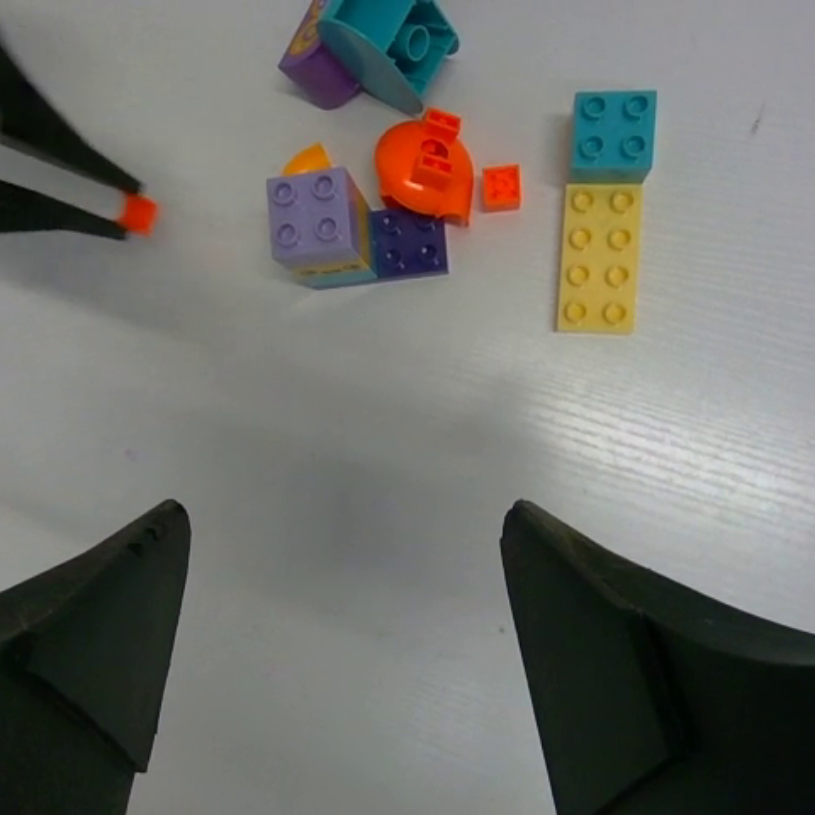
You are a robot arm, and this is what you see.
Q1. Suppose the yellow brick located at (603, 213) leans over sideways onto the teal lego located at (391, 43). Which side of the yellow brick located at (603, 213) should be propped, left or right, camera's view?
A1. left

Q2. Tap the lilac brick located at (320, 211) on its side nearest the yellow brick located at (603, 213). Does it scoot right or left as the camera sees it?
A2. left

